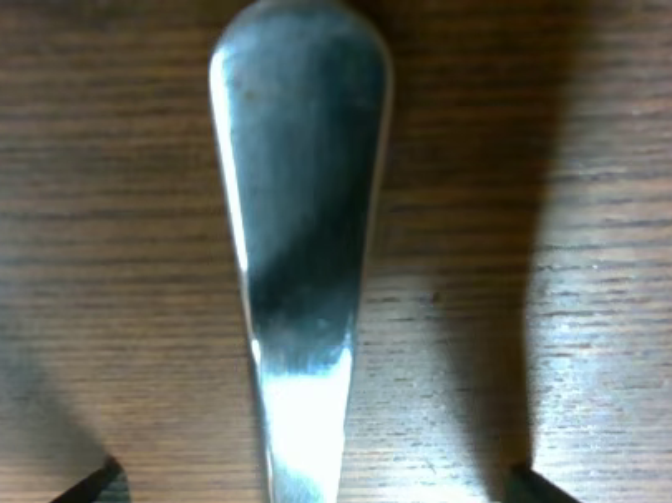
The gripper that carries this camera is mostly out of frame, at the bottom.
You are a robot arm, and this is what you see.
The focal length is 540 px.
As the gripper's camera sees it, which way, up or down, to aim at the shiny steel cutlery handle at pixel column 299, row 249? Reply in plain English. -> Up, toward the shiny steel cutlery handle at pixel column 299, row 249.
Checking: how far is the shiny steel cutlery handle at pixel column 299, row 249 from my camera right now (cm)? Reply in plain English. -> I'd say 7 cm.
